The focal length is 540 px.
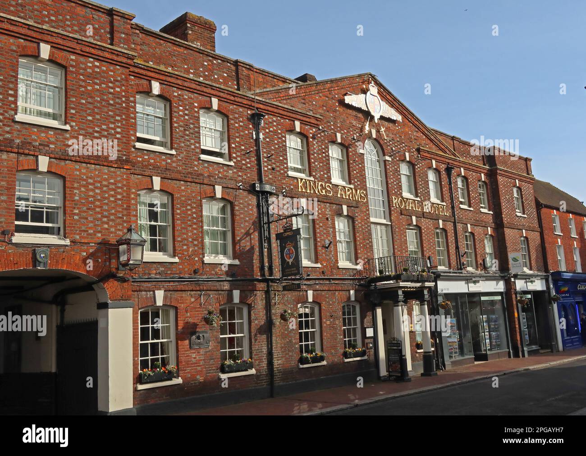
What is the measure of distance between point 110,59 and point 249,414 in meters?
10.4

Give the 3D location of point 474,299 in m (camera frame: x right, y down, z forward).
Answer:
(8.89, 3.49, 26.23)

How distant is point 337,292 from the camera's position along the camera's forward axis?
20.0 metres

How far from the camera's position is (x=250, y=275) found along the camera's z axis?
17.5 m

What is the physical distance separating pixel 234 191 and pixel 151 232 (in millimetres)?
3311

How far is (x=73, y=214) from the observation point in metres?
13.6

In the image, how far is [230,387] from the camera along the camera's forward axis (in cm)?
1608

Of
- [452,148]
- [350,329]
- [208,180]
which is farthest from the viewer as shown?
[452,148]

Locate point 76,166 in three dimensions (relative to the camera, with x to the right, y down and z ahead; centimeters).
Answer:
(-560, -159, 1384)

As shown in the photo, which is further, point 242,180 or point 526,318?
point 526,318

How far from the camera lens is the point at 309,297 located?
19062mm

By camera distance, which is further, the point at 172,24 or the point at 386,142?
the point at 386,142

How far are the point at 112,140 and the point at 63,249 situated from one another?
3.36 meters

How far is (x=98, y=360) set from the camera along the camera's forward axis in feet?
46.0

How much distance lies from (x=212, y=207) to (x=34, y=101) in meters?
5.93

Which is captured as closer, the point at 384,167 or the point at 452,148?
the point at 384,167

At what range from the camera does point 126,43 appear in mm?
15641

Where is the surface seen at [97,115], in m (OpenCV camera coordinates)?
(-5.30, -3.04, 14.51)

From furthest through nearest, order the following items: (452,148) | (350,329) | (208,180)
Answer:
(452,148), (350,329), (208,180)

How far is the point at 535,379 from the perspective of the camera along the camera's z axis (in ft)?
61.1

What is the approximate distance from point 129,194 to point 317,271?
765 cm

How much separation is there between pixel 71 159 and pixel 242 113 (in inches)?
257

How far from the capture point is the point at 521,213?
31016 millimetres
